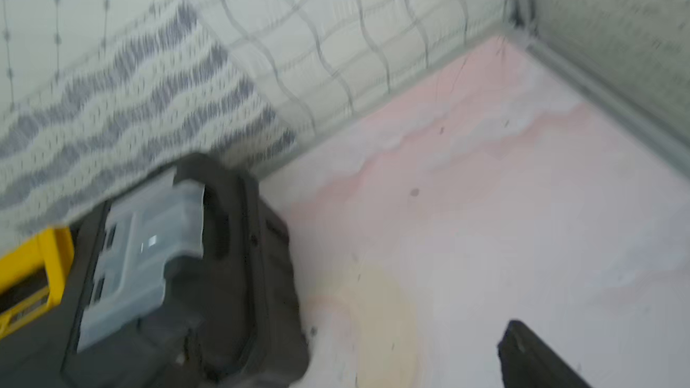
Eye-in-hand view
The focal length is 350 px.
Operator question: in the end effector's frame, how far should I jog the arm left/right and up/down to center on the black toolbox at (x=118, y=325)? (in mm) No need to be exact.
left: 168 mm, down: 141 mm
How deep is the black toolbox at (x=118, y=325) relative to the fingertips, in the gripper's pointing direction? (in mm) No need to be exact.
113 mm
